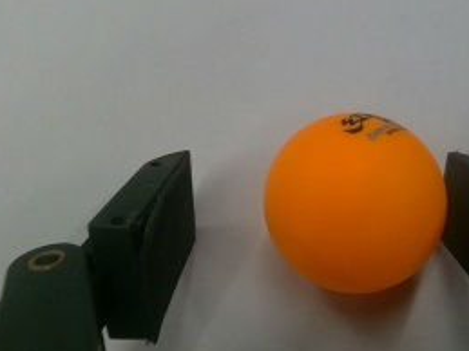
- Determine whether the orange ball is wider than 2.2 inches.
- nope
